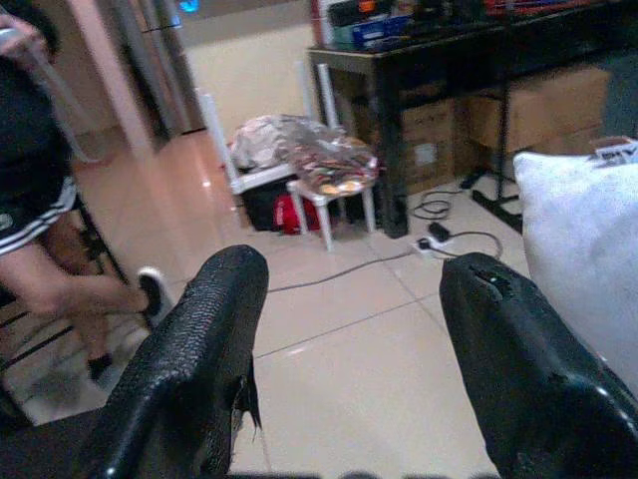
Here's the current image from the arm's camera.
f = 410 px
Identify the one closer to the camera: pixel (258, 159) or pixel (496, 276).
pixel (496, 276)
Identify the one closer to the camera: pixel (451, 329) or pixel (290, 122).
pixel (451, 329)
Identify the one closer to the camera: pixel (186, 309) or pixel (305, 194).
pixel (186, 309)
